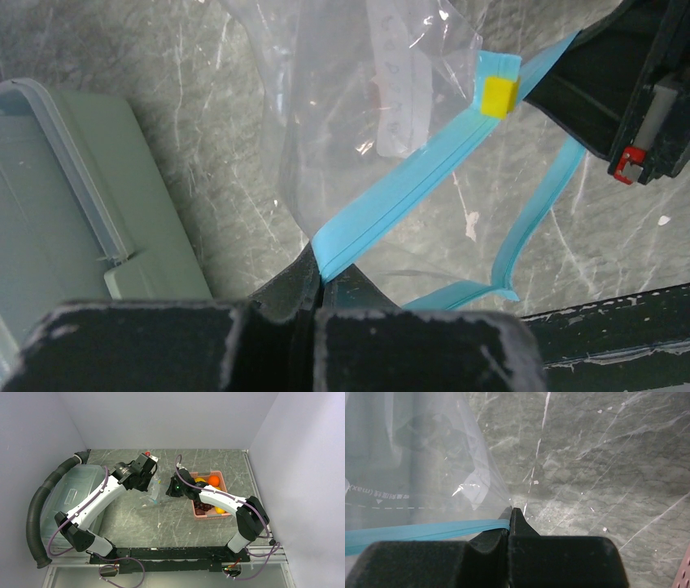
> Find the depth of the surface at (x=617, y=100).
Approximately 0.160 m.
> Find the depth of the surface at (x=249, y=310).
Approximately 0.038 m.
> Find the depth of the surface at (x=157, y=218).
Approximately 0.378 m.
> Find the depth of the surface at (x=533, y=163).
Approximately 0.340 m.
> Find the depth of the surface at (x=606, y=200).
Approximately 0.337 m.
